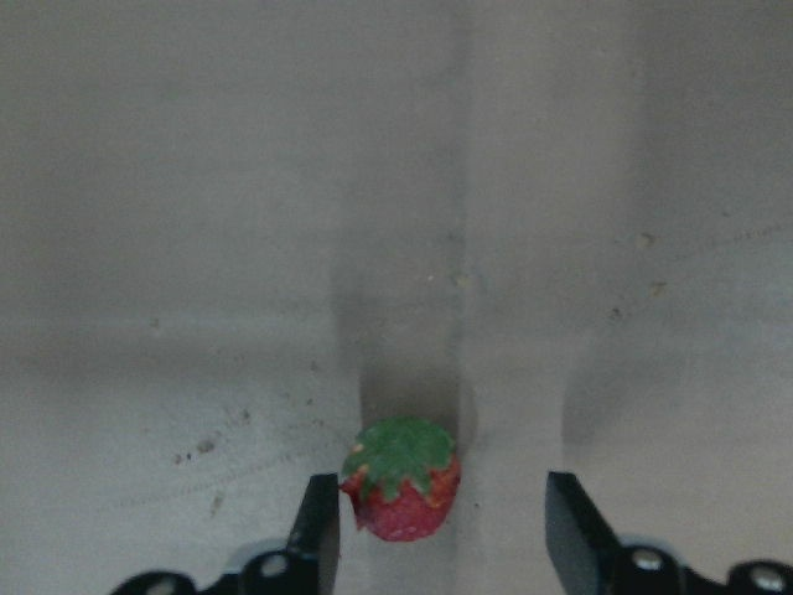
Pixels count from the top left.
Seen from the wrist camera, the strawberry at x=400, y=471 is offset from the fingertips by 1.2 centimetres left.
